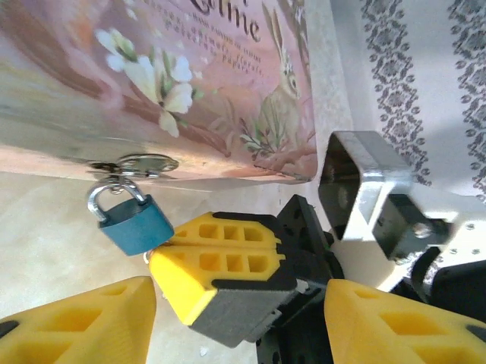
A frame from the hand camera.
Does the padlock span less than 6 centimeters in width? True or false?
true

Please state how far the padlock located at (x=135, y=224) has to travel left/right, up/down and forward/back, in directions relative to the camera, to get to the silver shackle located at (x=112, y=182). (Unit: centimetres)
0.4 centimeters left, 1.8 centimeters up and 1.3 centimeters back

